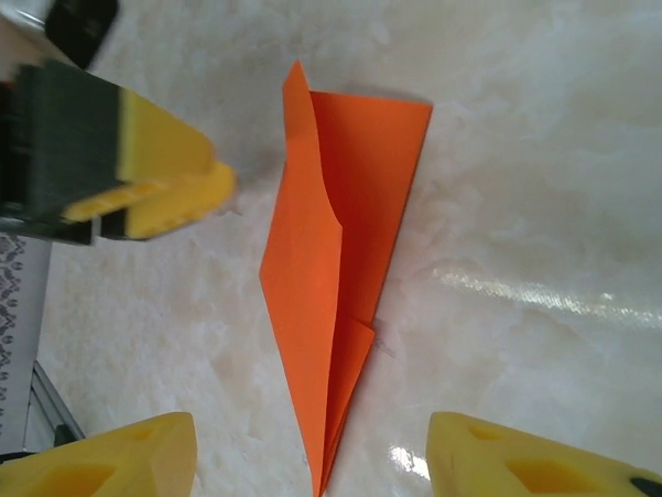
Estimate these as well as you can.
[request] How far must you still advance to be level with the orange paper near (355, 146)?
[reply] Moving straight along its axis, the tool tip reaches the level of the orange paper near (355, 146) after 145 mm.
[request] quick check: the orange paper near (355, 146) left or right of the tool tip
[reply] To center on the orange paper near (355, 146), the arm must translate right.
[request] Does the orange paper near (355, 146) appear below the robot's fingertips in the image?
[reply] No.
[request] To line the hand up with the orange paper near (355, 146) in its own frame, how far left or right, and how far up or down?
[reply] The alignment correction needed for the orange paper near (355, 146) in the gripper frame is 22 mm to the right and 35 mm up.
